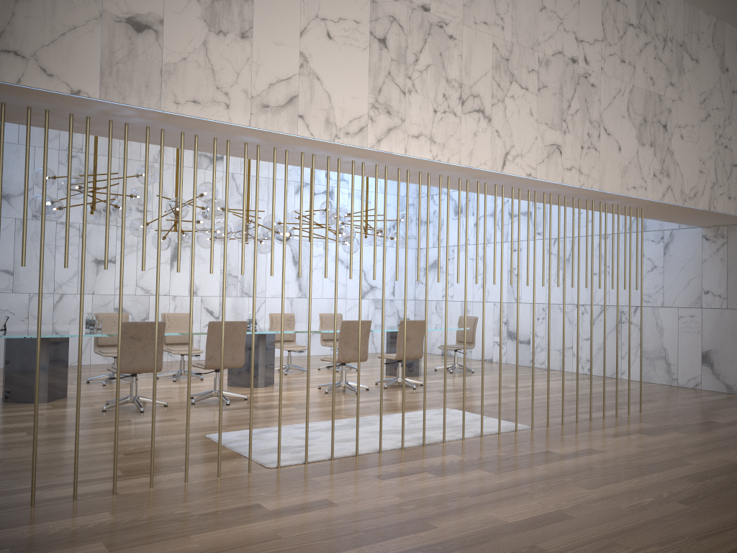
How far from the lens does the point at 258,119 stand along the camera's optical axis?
4.52 m

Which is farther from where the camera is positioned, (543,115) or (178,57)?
(543,115)

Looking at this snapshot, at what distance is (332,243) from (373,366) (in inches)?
135

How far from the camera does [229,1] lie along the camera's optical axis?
4410 mm

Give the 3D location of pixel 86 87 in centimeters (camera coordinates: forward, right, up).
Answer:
(387, -171, 115)

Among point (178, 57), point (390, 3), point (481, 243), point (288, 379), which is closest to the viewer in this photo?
point (178, 57)

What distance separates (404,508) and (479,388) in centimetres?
559

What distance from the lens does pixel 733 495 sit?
4.44m

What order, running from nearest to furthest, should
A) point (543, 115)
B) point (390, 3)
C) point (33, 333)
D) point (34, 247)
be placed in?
1. point (390, 3)
2. point (543, 115)
3. point (33, 333)
4. point (34, 247)

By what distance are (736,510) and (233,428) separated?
14.0 ft

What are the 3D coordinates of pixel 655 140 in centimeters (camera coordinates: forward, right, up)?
(738, 332, 158)

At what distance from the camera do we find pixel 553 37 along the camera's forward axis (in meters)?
6.36

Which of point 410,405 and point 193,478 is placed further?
point 410,405

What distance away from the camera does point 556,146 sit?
20.9 feet

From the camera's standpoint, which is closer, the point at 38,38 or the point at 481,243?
the point at 38,38

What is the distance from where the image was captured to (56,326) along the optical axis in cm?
848

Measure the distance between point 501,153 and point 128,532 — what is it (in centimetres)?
434

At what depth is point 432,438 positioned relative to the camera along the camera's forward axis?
19.4ft

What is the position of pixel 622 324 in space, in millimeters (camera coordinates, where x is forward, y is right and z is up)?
(10932, 4358, -820)

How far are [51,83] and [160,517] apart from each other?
264 cm

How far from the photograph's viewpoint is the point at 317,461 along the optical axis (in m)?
5.10

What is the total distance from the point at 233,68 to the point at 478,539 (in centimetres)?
339

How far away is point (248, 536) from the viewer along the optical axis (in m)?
3.50
